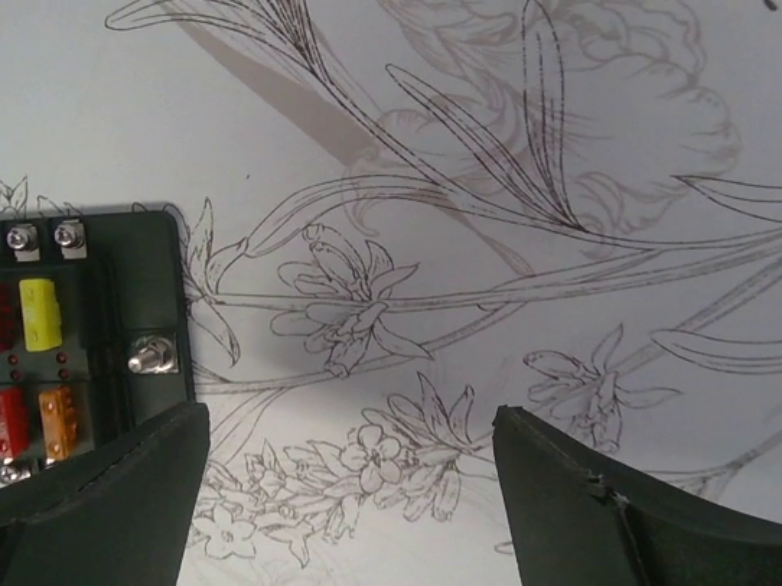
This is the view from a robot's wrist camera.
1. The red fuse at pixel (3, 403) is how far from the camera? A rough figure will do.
16 cm
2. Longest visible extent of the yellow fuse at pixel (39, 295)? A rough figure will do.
2 cm
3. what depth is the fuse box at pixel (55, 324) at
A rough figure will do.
15 cm
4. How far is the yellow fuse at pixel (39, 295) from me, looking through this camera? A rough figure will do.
15 cm
